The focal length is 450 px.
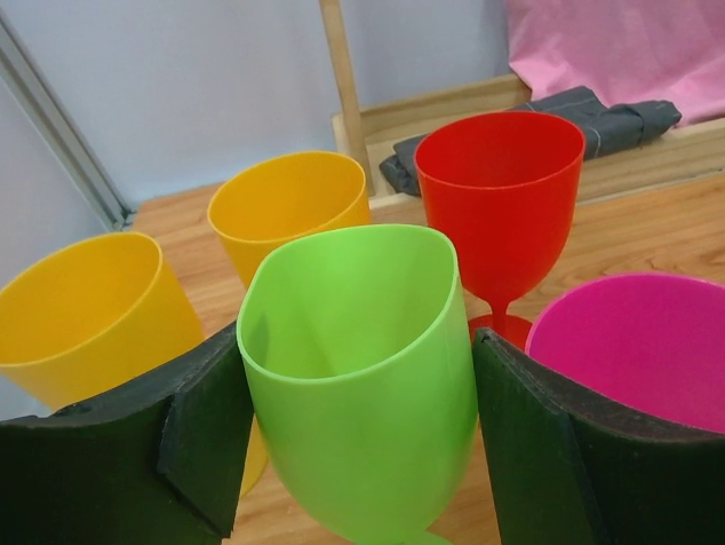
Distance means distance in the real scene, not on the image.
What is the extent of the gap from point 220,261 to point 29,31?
0.34 m

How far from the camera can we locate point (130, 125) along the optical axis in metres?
0.59

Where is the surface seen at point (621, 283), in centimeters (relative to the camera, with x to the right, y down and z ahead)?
(8.7, 0.4, 14.7)

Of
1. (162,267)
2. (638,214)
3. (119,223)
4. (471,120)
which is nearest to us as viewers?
(162,267)

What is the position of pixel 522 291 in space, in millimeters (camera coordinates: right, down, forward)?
(91, 11, 253)

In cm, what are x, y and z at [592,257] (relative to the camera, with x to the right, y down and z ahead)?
(20.1, -1.3, 38.4)

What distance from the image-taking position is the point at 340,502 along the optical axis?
4.65 inches

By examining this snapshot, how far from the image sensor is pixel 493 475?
4.71 inches

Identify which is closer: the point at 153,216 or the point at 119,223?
the point at 153,216

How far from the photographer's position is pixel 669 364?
15.3 centimetres

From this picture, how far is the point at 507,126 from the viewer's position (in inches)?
10.01

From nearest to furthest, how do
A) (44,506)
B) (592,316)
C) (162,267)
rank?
(44,506) → (592,316) → (162,267)

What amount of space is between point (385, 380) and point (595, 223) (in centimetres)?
38.9

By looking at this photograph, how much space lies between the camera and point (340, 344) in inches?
6.50

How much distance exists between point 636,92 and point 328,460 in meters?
0.59

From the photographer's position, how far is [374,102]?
2.017 feet

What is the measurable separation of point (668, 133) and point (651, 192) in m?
0.06

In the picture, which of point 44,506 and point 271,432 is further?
point 271,432

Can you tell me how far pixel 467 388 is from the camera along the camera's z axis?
11.9 cm

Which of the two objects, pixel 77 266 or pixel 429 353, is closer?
pixel 429 353

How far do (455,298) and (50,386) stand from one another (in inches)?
6.50

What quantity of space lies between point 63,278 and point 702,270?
1.454ft

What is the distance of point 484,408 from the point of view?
130 millimetres
